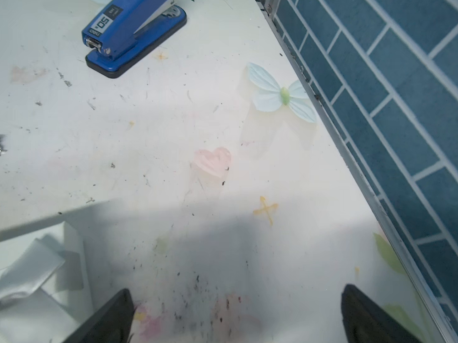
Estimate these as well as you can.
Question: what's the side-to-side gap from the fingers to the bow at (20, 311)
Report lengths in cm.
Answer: Left by 10.0 centimeters

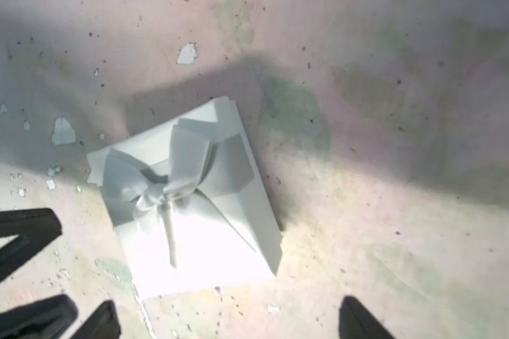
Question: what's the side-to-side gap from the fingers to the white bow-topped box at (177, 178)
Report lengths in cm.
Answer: Left by 1.9 centimeters

